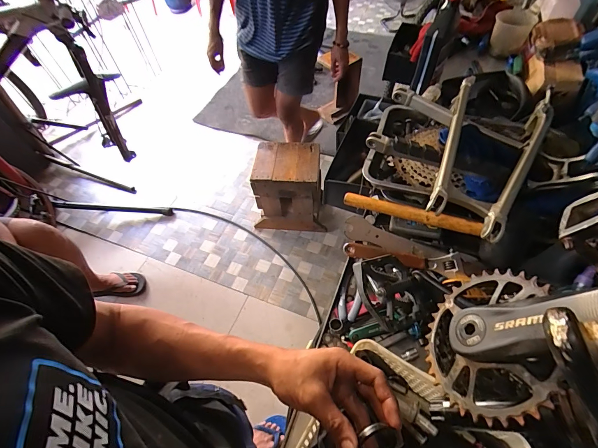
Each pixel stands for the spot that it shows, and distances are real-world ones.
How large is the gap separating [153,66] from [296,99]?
1753mm

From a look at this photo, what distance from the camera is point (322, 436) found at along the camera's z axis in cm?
46.0

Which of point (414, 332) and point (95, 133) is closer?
point (414, 332)

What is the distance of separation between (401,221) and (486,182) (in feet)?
0.541

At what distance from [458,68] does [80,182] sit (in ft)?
6.979

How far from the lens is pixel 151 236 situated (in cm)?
171.8

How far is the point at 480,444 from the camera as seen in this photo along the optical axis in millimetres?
442

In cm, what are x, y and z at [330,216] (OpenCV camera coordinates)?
(17.3, -4.2, 172.7)

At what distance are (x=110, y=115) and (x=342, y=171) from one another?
1.071 m

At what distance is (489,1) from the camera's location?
1.022m

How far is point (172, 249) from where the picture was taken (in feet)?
5.451

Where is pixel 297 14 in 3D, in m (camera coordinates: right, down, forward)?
(-0.005, -0.745, 1.114)

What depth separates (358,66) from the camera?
191.2 cm

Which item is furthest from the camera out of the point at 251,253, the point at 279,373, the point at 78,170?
the point at 78,170

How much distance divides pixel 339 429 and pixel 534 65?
106.9 centimetres

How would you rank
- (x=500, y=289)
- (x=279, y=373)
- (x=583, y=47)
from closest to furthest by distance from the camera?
(x=500, y=289)
(x=279, y=373)
(x=583, y=47)

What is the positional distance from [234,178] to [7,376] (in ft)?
6.102

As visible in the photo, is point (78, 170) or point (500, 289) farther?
point (78, 170)

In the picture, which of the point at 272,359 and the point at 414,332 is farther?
the point at 414,332

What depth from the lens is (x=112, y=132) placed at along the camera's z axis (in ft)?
4.786

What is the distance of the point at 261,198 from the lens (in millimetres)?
1511

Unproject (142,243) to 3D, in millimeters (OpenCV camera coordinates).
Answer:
(-853, 106, 1706)

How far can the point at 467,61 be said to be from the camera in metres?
1.012
